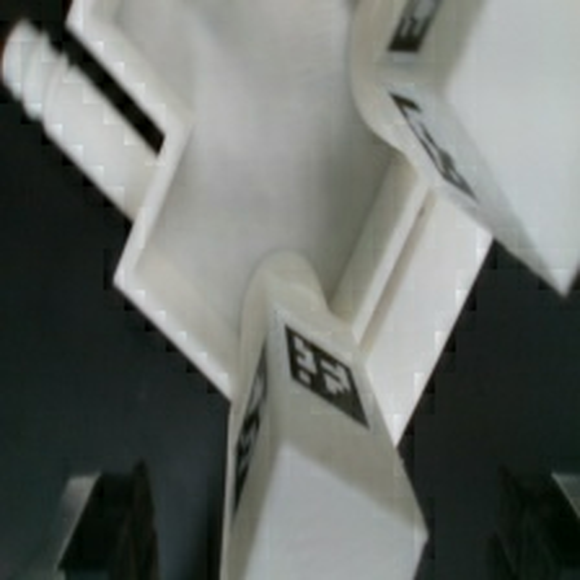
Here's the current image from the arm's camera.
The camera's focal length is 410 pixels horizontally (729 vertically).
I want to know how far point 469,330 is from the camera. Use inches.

6.7 in

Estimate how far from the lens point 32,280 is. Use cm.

14.9 cm

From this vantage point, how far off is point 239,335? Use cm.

15.5 cm

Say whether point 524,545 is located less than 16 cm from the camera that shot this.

yes

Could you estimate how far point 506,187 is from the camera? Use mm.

67 mm

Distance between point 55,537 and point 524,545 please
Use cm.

8.2 cm

